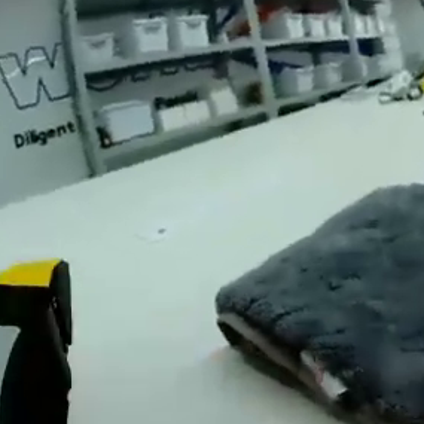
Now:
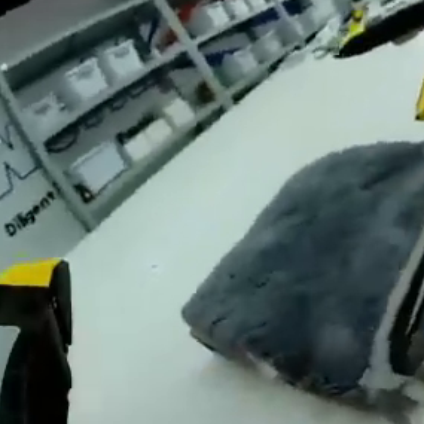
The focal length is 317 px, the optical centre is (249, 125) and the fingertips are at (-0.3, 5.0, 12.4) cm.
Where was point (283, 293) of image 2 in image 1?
[360, 304]
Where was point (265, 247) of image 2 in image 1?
[340, 251]
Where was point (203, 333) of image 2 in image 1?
[246, 322]
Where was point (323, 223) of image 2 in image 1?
[404, 247]
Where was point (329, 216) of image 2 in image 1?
[411, 242]
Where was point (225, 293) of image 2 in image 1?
[293, 286]
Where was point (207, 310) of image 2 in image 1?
[269, 298]
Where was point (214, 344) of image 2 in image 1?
[256, 337]
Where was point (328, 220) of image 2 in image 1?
[409, 246]
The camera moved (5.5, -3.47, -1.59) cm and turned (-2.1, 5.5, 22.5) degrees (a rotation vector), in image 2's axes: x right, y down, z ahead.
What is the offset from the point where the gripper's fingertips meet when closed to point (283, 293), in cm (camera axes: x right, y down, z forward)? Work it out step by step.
Match in image 1: (360, 304)
Lens distortion: too large to triangulate
Depth ~ 15.4 cm
Right of the camera ~ 1.9 cm
Down from the camera ~ 9.1 cm
From the fingertips = (right, down, depth) - fingertips = (1.9, 9.1, 15.4) - (-0.3, 5.0, 12.4) = (2.2, 4.1, 3.0) cm
Would closing now pinch that exact spot? no
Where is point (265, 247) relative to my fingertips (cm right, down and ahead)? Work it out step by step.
Match in image 1: (340, 251)
Lens distortion: too large to triangulate
Depth ~ 19.9 cm
Right of the camera ~ 1.1 cm
Down from the camera ~ 8.1 cm
From the fingertips = (right, down, depth) - fingertips = (1.1, 8.1, 19.9) - (-0.3, 5.0, 12.4) = (1.4, 3.1, 7.5) cm
Would closing now pinch that exact spot? no
